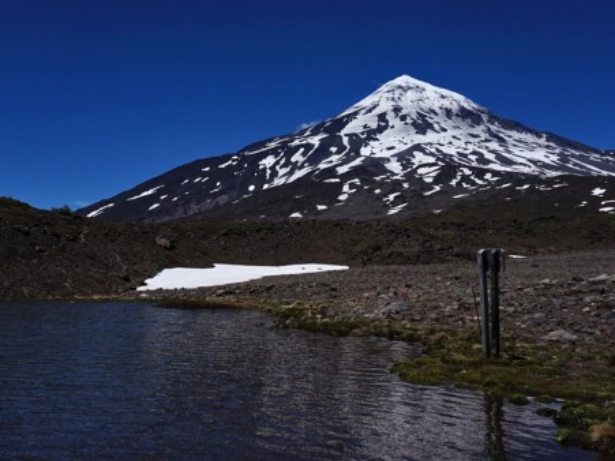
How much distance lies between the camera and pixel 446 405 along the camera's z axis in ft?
42.4

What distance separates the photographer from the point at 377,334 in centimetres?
2280

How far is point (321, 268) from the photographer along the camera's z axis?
2268 inches

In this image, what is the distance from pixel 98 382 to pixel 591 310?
57.1 ft

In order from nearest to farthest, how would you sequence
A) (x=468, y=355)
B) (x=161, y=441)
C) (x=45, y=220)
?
(x=161, y=441), (x=468, y=355), (x=45, y=220)

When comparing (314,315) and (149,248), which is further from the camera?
(149,248)

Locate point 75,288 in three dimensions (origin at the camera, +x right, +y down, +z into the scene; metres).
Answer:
(-16.88, 4.22, 43.42)

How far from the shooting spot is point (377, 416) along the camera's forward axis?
39.8ft

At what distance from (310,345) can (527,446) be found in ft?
36.8

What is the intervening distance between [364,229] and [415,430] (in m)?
56.8

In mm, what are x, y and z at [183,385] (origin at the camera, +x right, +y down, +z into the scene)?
(-3062, 3820, 14743)

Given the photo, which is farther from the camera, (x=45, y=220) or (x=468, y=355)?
(x=45, y=220)

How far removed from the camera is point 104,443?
1019 centimetres

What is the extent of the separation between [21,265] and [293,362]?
33811mm

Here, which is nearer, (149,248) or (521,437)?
(521,437)

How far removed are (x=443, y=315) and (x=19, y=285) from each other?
30.9m

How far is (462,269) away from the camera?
45369 mm

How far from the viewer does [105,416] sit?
38.8 ft

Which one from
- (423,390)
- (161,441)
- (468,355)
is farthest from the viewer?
(468,355)

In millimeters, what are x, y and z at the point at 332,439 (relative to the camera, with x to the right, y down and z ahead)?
(437, 3732, 10686)

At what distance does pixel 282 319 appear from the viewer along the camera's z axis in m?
27.6

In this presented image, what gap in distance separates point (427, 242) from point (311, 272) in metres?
16.7

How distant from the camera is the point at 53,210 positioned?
196 ft
